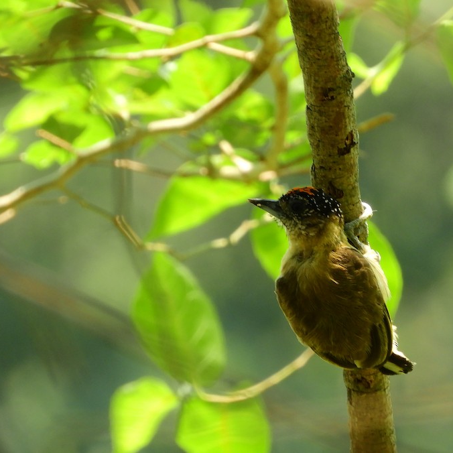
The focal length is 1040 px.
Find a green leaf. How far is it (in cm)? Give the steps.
Pixel: (177, 323)
Edges: (153, 255), (205, 384)
Apparent span = sqrt((205 - 153)^2 + (384 - 255)^2) = 139 px
Real span: about 5.0 cm
Depth = focal length * real span / apparent span = 1040 * 5.0 / 139 = 37.4 cm
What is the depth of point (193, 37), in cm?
37.0
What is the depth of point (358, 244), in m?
0.399
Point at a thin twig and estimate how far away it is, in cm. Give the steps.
Pixel: (261, 384)
Edges: (204, 400), (314, 353)
Apparent span = sqrt((314 - 204)^2 + (400 - 353)^2) = 120 px
Real span: about 4.3 cm
Depth = focal length * real span / apparent span = 1040 * 4.3 / 120 = 37.3 cm
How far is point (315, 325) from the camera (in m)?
0.393
